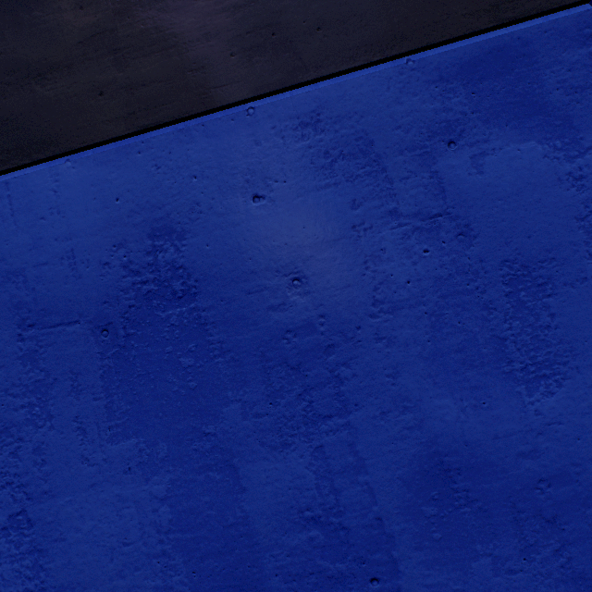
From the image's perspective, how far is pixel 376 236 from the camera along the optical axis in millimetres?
1519

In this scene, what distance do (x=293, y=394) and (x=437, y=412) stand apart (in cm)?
71

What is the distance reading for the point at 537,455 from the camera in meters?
1.43

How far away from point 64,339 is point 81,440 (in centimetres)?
54

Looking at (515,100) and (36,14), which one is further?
(36,14)

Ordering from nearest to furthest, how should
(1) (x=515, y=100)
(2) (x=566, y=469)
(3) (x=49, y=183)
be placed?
(2) (x=566, y=469)
(1) (x=515, y=100)
(3) (x=49, y=183)

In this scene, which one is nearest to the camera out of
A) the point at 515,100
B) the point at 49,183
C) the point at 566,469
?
the point at 566,469

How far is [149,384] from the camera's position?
5.07 feet

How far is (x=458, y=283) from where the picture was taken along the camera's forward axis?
1486 mm

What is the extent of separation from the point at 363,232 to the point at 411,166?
0.42 meters

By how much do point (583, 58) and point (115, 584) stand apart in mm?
3580

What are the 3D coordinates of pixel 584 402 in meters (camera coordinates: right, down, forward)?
(1.39, 0.52, 1.43)

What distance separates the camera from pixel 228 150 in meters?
1.58

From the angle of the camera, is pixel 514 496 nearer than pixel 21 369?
Yes

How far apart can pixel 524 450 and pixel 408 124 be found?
1720 millimetres

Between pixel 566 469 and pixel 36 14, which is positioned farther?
pixel 36 14

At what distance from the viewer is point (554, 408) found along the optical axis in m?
1.43

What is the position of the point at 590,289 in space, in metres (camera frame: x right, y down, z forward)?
(1.44, -0.03, 1.45)

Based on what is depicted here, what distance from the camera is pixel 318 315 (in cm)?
152

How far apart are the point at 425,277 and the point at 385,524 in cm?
123

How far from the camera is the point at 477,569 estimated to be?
1.42 meters

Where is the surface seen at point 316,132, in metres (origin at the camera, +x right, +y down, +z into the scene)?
(0.11, -0.86, 1.56)

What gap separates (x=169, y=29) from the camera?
1631mm
